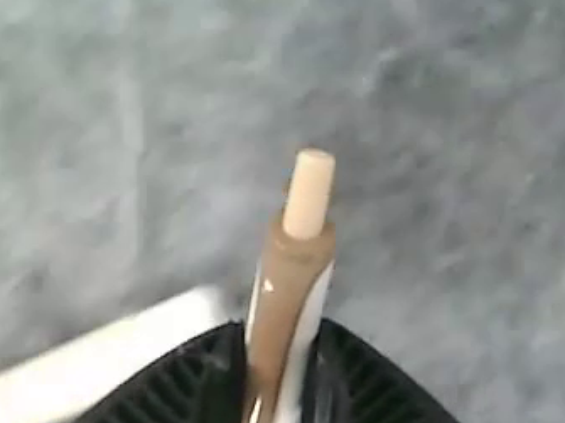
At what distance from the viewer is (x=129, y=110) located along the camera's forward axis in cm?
12.9

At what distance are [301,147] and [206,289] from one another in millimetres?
30

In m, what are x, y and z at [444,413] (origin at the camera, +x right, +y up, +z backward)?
(0.023, -0.028, -0.105)

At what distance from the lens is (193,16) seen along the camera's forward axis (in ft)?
0.402

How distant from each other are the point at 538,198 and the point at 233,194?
51 millimetres

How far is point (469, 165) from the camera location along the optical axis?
0.123 meters

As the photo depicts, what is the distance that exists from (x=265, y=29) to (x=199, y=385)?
56 millimetres

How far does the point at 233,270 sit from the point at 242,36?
0.040 meters

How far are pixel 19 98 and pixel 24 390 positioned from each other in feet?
0.168

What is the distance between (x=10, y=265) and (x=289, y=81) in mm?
61

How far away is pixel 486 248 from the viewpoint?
0.416 ft

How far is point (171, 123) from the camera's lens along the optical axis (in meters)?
0.128

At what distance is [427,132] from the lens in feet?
0.402

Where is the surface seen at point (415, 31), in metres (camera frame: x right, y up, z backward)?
(0.021, 0.028, -0.118)

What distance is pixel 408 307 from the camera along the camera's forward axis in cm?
13.2

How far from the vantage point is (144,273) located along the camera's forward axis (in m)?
0.137

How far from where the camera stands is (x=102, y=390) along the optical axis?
0.135 meters

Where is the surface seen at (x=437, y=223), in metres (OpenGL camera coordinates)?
(0.026, -0.002, -0.127)
